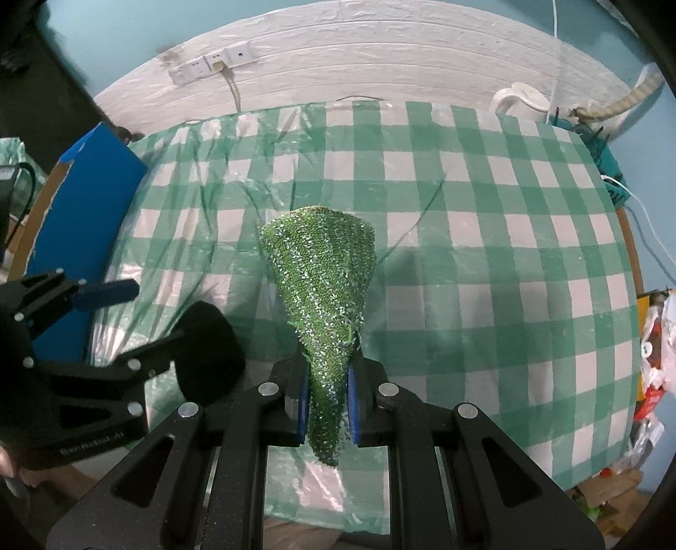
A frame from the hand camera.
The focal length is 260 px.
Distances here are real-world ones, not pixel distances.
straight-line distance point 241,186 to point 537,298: 11.9 in
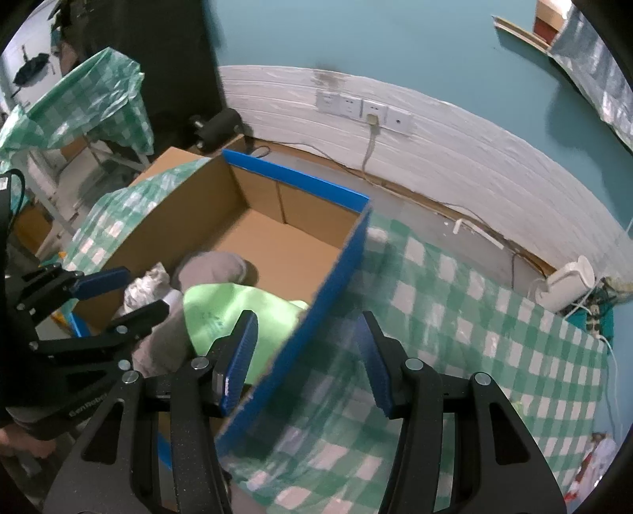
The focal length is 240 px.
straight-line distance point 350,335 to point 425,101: 26.8 in
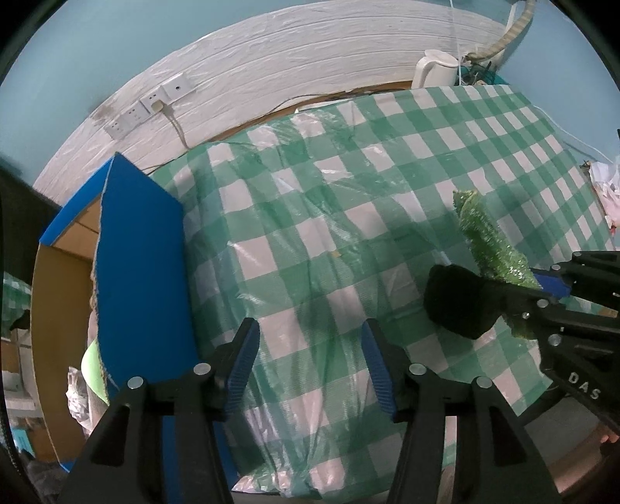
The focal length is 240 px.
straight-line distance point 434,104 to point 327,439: 15.8 in
